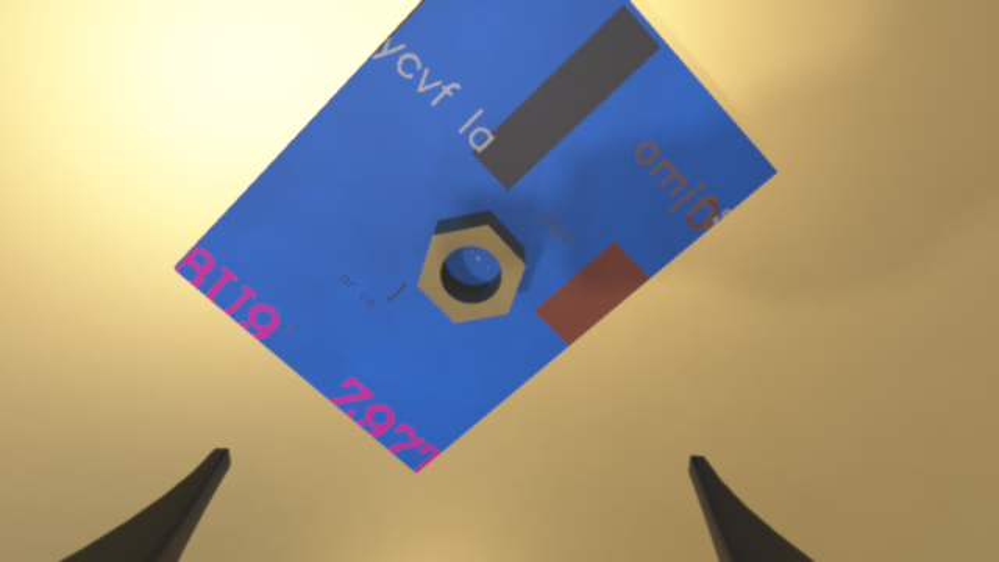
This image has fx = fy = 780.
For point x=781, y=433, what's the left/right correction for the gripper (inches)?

Right by 4.7 inches.

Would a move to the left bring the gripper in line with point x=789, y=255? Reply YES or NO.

NO.

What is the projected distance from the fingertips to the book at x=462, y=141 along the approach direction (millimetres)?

Approx. 118 millimetres.

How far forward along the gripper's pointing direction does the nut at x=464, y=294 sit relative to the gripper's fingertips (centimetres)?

Approx. 10.8 centimetres.

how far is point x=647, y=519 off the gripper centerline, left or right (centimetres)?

Right by 6.9 centimetres.

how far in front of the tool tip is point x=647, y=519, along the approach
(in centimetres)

Approx. 12.9 centimetres.

